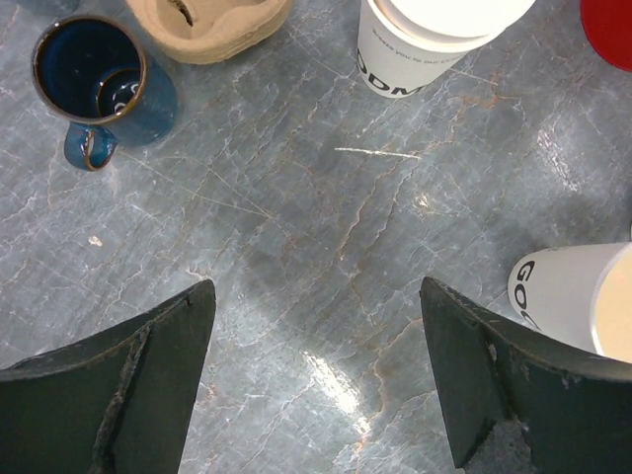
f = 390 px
Prompt: I want to know how far the spot at pixel (462, 223) is from the camera. Tell me briefly.
Response: About 31.6 cm from the camera.

Prompt: I want to know how far the spot at pixel (123, 327) is from the camera. Tell me briefly.
Response: About 9.8 cm from the camera.

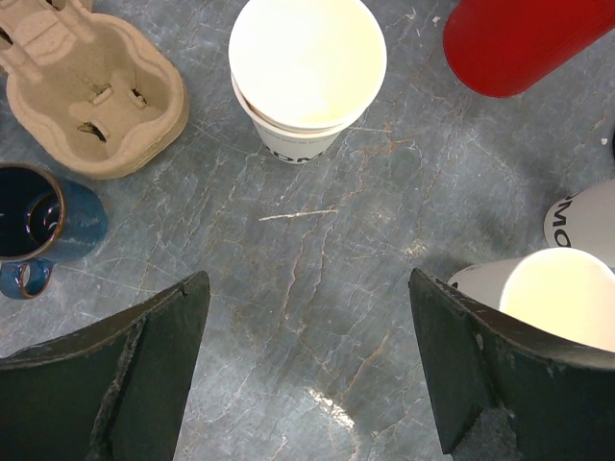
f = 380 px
Prompt: I want to know how far the spot at pixel (251, 205) is from the camera. Tell me briefly.
Response: About 32.9 cm from the camera.

Prompt: I want to know how far the spot at pixel (331, 182) is from the camera. Tell me briefly.
Response: About 33.7 cm from the camera.

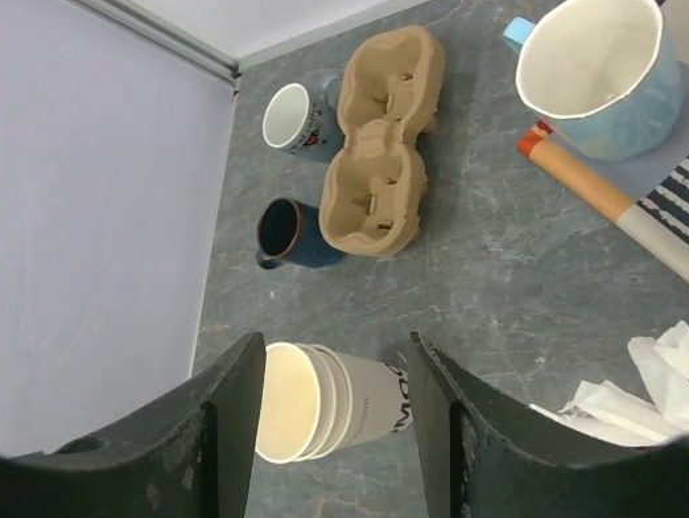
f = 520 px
Prompt: I want to know how far the spot at pixel (475, 403) is from the camera. Tell me briefly.
Response: About 9.2 cm from the camera.

Prompt: I want to know how far the spot at pixel (106, 144) is from the camera. Tell me briefly.
Response: About 70.0 cm from the camera.

